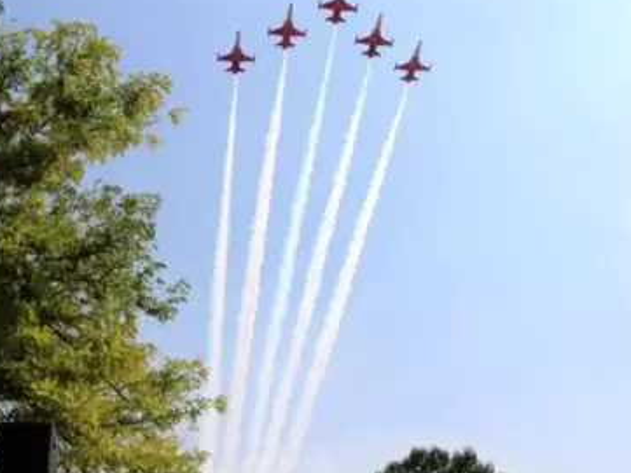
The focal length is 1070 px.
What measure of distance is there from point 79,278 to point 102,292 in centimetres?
51

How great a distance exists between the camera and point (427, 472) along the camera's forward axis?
154 ft

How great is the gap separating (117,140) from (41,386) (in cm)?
513

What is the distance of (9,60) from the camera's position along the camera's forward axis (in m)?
20.9

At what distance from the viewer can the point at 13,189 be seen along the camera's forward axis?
20366 millimetres

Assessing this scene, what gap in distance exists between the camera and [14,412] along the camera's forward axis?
1961 centimetres

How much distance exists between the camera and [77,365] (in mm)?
19976

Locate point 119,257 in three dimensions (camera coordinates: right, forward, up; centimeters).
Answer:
(-379, 2093, -41)

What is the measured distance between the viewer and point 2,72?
20.7 metres

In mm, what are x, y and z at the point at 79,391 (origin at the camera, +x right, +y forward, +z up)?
(-4296, 19658, -2837)

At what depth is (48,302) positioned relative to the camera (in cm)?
1954

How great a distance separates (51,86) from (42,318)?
4.54m

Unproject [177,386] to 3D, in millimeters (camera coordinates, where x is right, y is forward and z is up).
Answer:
(-2814, 21958, -3070)

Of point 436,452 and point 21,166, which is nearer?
point 21,166

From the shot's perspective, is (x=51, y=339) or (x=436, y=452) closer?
(x=51, y=339)

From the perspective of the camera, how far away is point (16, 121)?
66.8 feet

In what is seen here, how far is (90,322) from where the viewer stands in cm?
2067

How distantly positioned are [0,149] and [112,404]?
17.1 feet

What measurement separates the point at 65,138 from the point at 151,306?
12.6 feet

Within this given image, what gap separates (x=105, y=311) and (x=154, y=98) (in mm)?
4538
